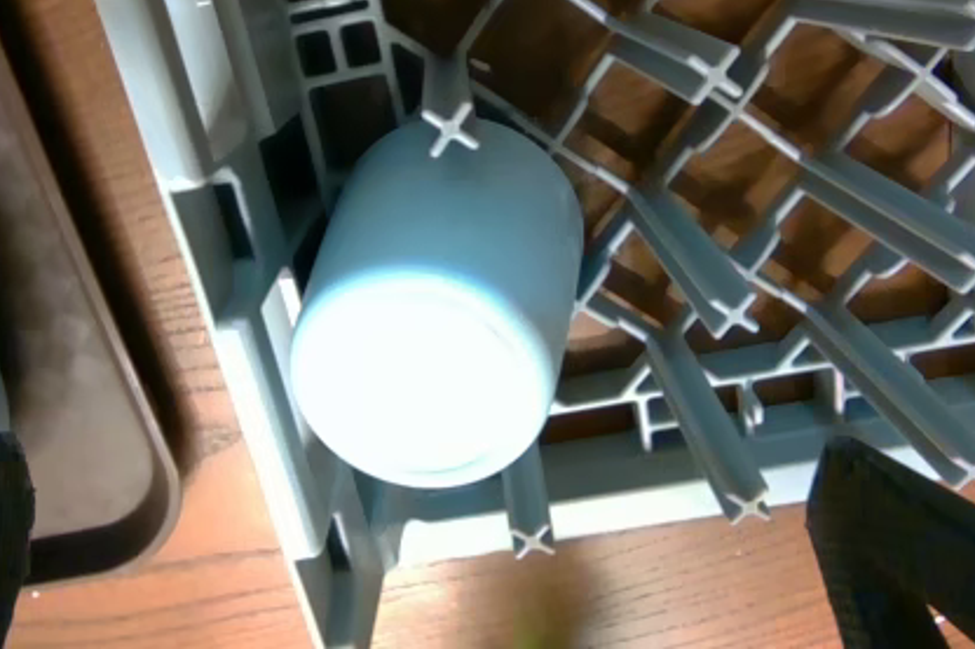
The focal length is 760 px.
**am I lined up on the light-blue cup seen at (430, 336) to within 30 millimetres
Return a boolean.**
true

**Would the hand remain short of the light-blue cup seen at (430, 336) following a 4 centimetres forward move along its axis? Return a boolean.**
true

